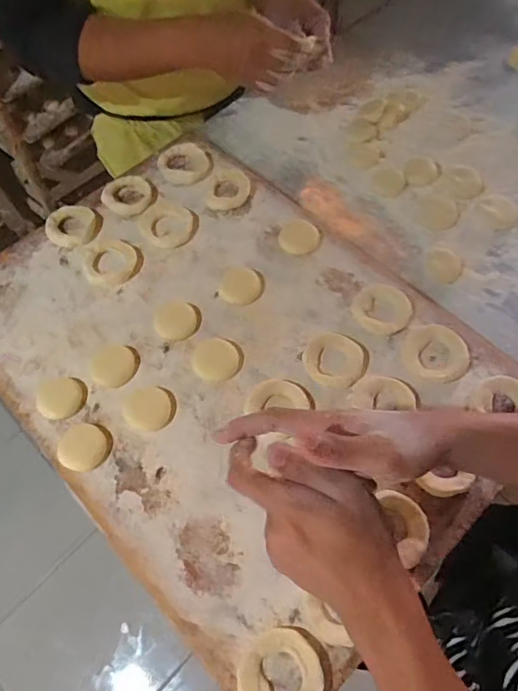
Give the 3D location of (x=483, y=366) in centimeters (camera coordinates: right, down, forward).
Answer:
(24.6, 2.3, 56.3)

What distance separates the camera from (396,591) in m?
0.336

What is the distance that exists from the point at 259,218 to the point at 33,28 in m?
0.402

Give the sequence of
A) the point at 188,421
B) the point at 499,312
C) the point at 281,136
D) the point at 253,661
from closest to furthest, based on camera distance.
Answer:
1. the point at 253,661
2. the point at 188,421
3. the point at 499,312
4. the point at 281,136

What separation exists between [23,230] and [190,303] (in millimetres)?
1372

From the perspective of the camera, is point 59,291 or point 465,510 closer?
point 465,510

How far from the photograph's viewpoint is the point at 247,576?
0.469 metres

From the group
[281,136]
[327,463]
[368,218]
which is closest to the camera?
[327,463]

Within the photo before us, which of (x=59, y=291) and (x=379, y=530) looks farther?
(x=59, y=291)

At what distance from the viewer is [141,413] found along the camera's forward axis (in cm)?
55.1

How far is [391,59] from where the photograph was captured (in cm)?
85.7

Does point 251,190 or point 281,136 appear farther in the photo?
point 281,136

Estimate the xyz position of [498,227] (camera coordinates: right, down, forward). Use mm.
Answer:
(317, -156, 679)

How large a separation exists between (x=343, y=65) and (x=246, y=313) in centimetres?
51.4

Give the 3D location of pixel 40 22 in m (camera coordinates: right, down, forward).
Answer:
(-0.292, -0.432, 0.680)

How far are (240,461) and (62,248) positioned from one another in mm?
436

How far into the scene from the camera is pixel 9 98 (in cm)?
142.6

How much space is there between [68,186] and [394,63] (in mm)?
1251

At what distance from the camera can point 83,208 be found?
67.9cm

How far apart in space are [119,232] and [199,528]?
38.7cm

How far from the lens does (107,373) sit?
56.4cm

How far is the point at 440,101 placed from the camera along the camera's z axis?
2.647ft

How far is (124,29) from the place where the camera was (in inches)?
25.39
